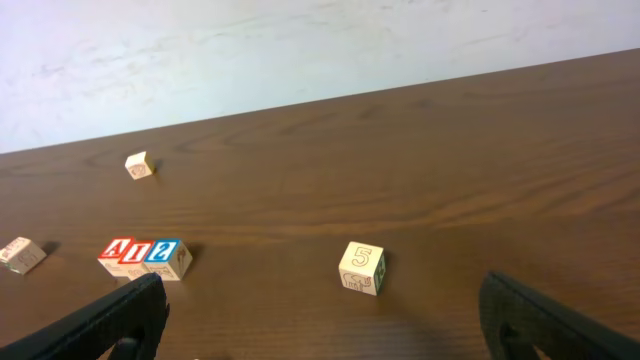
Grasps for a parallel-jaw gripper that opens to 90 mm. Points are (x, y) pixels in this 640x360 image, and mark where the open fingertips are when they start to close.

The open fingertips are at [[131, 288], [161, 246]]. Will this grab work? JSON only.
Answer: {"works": true}

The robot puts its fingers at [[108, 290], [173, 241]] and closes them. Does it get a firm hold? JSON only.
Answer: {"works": true}

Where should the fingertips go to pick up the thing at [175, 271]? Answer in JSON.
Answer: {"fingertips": [[129, 297], [147, 236]]}

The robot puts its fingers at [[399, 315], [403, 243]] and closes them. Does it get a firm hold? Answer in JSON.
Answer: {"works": false, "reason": "misses"}

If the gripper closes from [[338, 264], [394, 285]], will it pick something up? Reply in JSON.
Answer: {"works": true}

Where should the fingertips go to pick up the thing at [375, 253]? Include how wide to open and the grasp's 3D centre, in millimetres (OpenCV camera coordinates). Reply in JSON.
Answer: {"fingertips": [[336, 267], [394, 282]], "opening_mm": 53, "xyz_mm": [41, 84, 283]}

